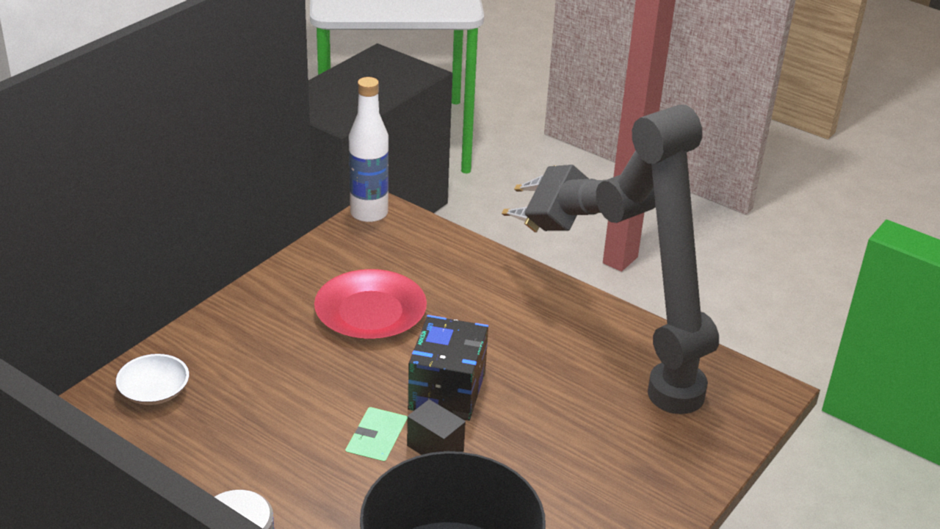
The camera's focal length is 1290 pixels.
* **viewer distance to point <747, 344>:** 2.97 m
* **viewer distance to the card @ <377, 434>:** 1.65 m
* **viewer distance to the block @ <435, 430>:** 1.59 m
* **viewer distance to the box @ <448, 365>:** 1.64 m
* **viewer distance to the bottle @ <369, 156>:** 1.96 m
* **viewer distance to point <224, 95>:** 1.96 m
* **point <411, 307> z-depth:** 1.85 m
* **distant one of point <369, 5>, point <290, 47>:** point <369, 5>
